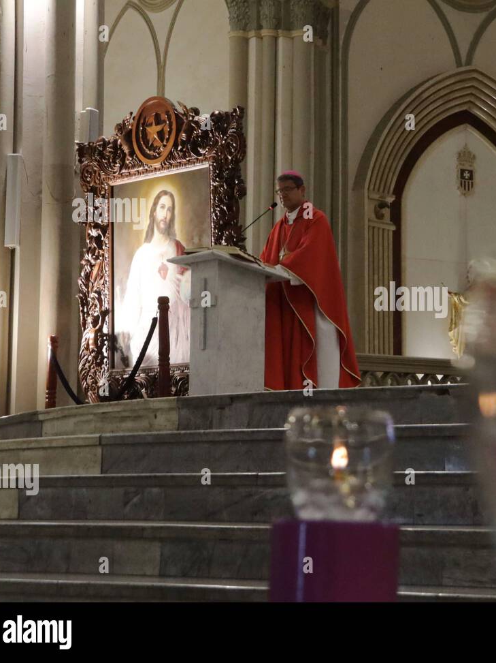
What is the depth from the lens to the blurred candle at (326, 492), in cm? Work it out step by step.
Opposite edges: (333, 405), (333, 602)
Real size across the view ≈ 10.8 cm
Apparent size = 602 - 405 = 197 px
Focal length ≈ 1250 px
Depth = focal length × real size / apparent size = 1250 × 10.8 / 197 = 68.5 cm
